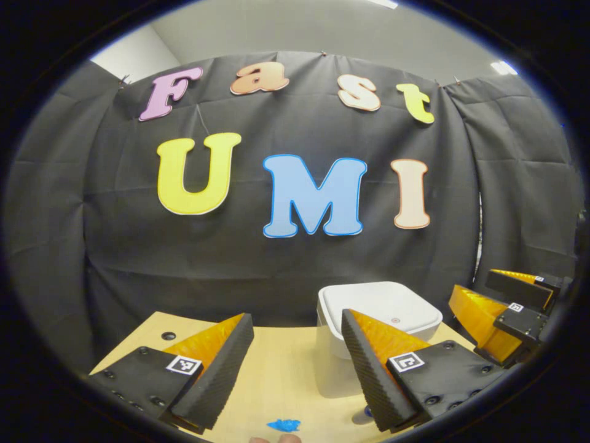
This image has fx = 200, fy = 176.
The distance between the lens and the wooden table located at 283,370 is 15.7 inches.
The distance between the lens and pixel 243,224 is 25.8 inches.
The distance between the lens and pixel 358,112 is 25.7 inches.
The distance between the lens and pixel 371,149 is 25.9 inches.
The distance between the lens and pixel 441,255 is 26.3 inches.
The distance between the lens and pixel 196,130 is 24.6 inches.
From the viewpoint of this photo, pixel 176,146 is 24.3 inches away.
